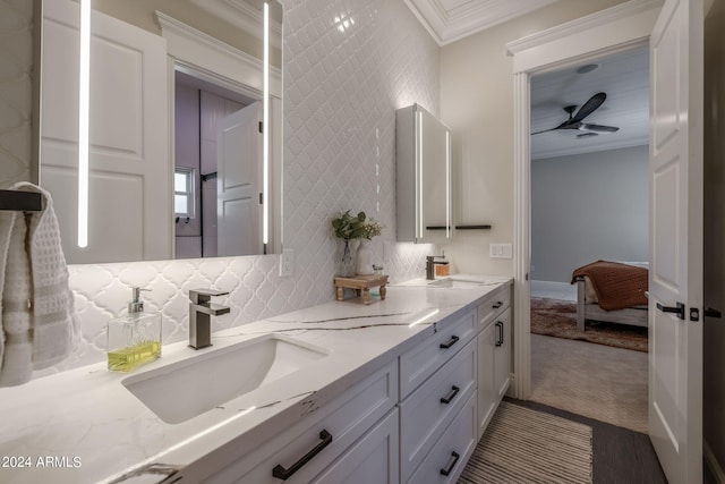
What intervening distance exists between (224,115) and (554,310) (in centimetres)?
523

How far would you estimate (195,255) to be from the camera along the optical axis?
106cm

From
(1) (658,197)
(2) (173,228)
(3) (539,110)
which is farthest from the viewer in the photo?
(3) (539,110)

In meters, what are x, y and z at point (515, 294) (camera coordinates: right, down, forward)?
(1.11, 0.38, 2.37)

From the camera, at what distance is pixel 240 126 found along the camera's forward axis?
1.20 metres

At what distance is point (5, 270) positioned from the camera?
0.51 m

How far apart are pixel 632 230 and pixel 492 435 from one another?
578 centimetres

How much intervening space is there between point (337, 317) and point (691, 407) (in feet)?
4.64

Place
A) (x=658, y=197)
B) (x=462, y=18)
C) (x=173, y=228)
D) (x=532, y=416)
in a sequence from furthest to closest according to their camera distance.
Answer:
(x=462, y=18)
(x=532, y=416)
(x=658, y=197)
(x=173, y=228)

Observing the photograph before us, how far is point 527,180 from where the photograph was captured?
2.35 metres

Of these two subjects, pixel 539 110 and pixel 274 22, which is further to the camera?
pixel 539 110

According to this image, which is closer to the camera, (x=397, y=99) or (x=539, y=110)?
(x=397, y=99)

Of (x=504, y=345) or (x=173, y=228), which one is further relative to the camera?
(x=504, y=345)

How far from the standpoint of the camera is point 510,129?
7.89 feet

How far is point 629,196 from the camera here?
5.89 m

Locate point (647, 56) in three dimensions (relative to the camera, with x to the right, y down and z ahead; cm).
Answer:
(264, -172, 305)

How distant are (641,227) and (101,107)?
7.39m

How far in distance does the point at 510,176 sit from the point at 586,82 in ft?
7.20

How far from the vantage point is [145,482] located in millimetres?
437

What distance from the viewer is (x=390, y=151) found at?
7.01ft

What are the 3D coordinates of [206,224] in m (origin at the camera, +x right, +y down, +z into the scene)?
(-0.51, -0.06, 1.09)

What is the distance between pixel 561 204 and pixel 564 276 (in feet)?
4.64

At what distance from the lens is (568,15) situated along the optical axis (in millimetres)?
2240
